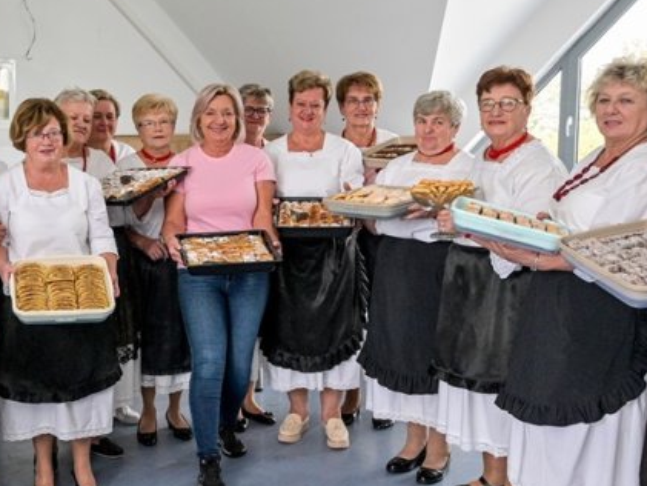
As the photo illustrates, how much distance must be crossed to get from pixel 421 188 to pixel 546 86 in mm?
4484

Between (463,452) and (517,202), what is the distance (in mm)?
1521

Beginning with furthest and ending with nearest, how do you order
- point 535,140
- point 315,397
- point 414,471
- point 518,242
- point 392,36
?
point 392,36 → point 315,397 → point 414,471 → point 535,140 → point 518,242

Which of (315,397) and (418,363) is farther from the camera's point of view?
(315,397)

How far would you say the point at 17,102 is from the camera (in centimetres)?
676

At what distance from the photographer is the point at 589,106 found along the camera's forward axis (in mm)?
2790

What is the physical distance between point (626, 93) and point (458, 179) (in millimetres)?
818

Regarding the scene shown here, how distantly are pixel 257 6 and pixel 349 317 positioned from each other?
3.84 metres

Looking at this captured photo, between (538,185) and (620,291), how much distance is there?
0.78 metres

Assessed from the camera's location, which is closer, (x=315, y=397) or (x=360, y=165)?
(x=360, y=165)

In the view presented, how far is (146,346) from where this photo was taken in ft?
12.7

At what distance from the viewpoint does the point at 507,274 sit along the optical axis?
2.96 m

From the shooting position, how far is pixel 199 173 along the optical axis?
11.4 ft

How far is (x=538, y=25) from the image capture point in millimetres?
6832

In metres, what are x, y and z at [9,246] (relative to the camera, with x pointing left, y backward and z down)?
(1.13, -3.10, 0.01)

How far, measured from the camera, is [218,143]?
137 inches

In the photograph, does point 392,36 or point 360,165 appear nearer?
point 360,165

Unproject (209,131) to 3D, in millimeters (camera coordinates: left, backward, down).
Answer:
(445, -3458, -433)

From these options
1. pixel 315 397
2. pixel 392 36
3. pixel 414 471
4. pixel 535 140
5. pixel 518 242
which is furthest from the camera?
pixel 392 36

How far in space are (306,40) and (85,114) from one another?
12.3 ft

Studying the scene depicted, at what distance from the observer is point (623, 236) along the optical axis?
243 cm

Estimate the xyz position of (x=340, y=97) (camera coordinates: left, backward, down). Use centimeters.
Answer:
(-7, -419, -67)

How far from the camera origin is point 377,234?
152 inches
